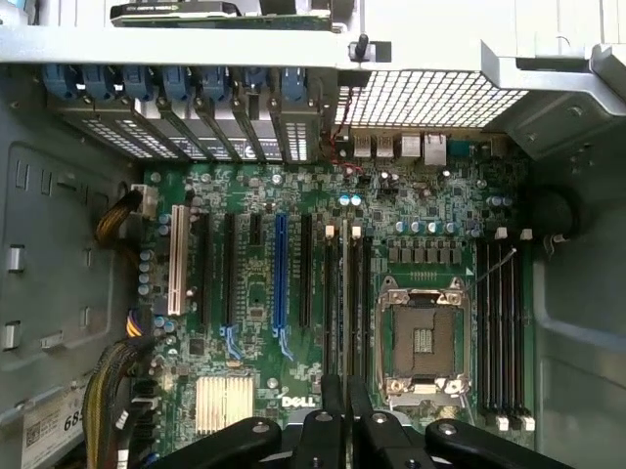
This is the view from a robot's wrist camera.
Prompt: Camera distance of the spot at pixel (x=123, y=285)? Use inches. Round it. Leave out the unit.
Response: 12

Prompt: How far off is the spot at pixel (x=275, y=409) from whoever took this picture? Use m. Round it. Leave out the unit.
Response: 0.30

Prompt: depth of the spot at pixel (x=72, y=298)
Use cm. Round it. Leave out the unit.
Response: 24

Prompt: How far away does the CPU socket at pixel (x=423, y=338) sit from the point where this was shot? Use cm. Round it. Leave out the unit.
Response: 31

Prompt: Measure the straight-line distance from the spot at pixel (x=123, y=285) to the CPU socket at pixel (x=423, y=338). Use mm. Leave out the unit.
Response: 241

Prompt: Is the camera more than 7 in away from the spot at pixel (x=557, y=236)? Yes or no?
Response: Yes.

